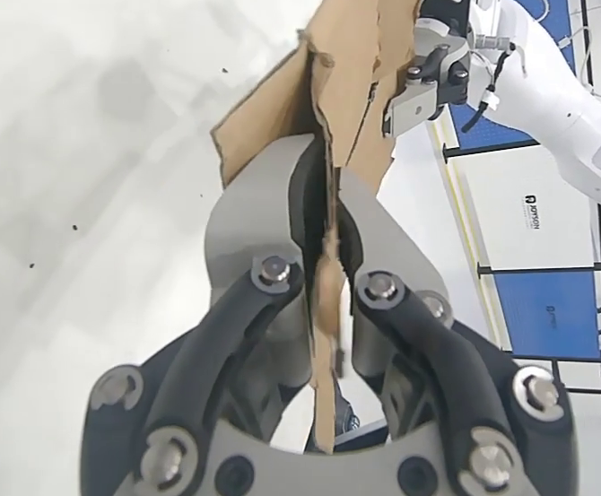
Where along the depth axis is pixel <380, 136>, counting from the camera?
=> 23.7 centimetres.
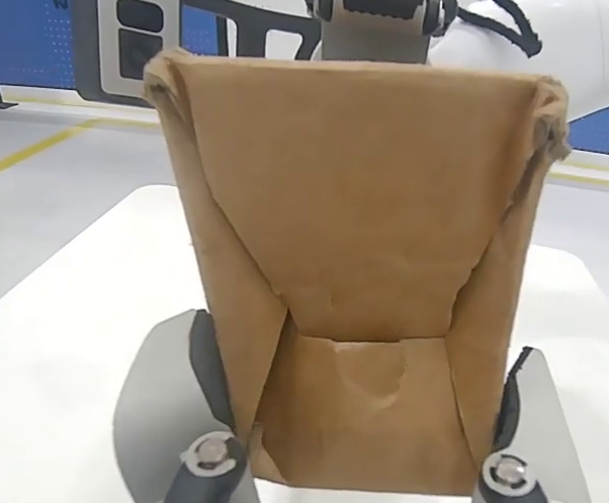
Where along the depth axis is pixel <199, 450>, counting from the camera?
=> 8.7 centimetres.
